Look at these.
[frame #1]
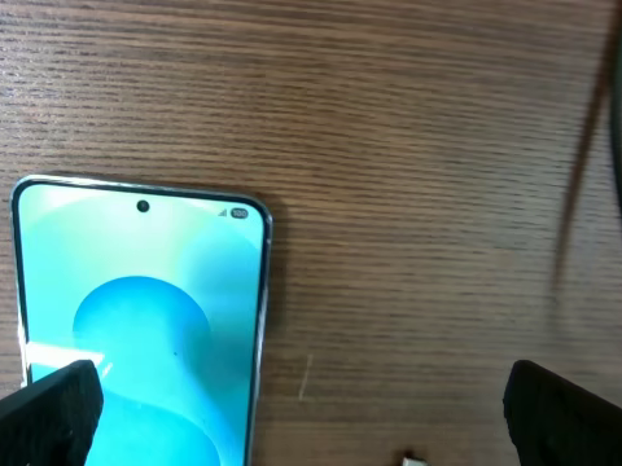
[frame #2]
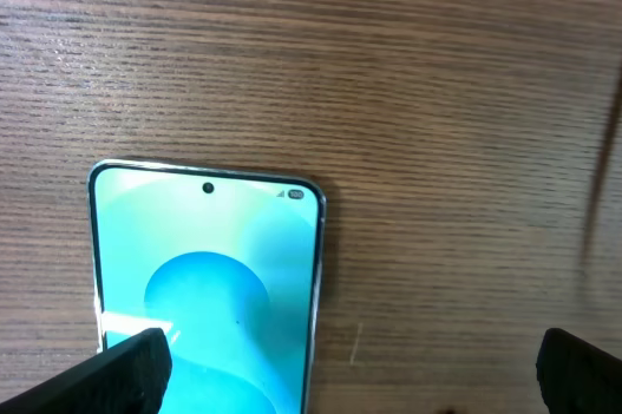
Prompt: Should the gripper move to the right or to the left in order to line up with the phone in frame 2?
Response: left

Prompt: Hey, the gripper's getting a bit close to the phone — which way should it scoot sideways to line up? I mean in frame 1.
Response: left

